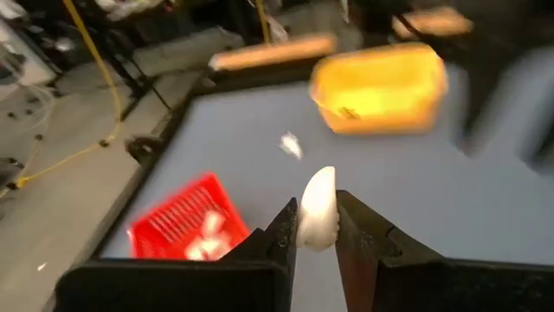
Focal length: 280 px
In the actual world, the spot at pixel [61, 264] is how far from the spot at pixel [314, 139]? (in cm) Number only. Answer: 179.9
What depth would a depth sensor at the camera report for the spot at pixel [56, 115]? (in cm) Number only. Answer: 308.2
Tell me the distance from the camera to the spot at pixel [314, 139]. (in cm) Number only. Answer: 39.6
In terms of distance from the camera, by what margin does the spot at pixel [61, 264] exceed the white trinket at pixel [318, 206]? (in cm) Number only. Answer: 143.5
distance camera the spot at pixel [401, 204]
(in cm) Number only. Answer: 29.3
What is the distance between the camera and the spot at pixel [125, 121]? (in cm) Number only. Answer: 244.9
